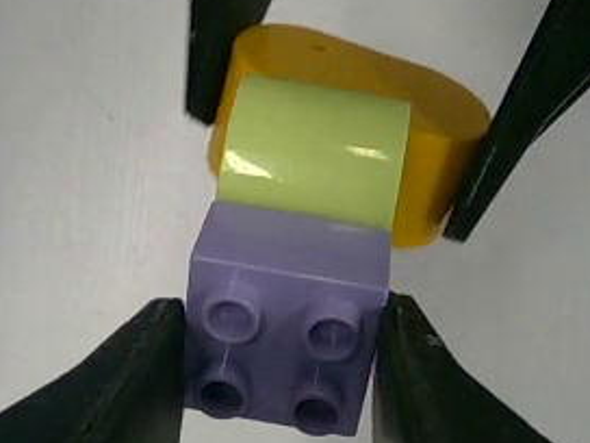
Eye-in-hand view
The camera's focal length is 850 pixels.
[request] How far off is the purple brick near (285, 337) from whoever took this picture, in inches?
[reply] Estimated at 5.3 inches.
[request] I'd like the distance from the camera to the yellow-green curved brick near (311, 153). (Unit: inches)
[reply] Estimated at 5.8 inches.
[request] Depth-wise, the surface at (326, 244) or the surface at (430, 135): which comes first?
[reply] The surface at (326, 244) is in front.
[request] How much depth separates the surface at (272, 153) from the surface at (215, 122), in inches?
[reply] 2.3 inches farther.
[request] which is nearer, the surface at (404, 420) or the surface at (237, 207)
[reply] The closer one is the surface at (404, 420).
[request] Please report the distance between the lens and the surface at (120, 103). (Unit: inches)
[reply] Depth: 17.1 inches.
